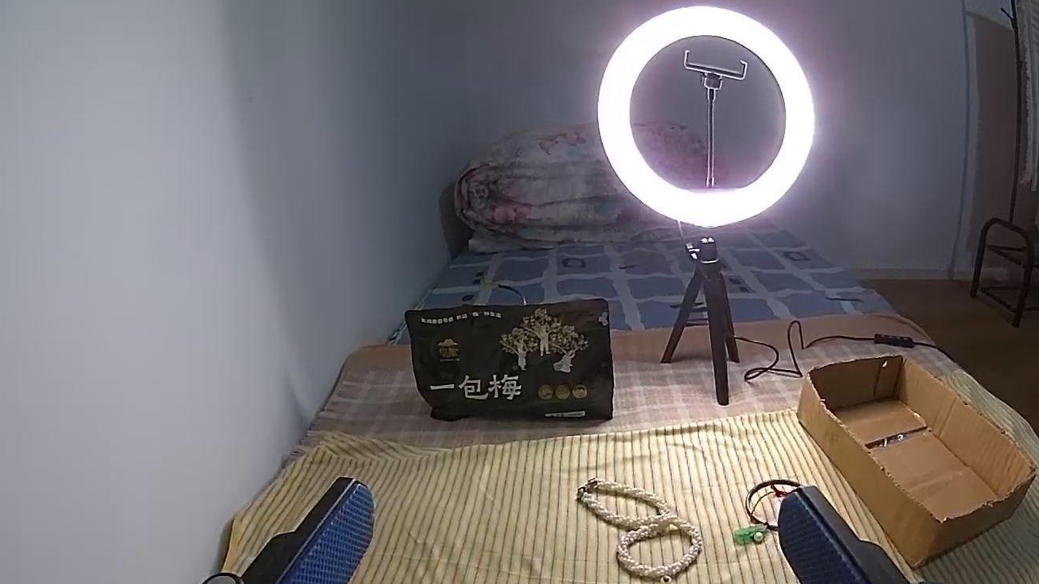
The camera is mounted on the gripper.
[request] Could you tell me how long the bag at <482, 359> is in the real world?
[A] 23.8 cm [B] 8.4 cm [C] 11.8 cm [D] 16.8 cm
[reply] A
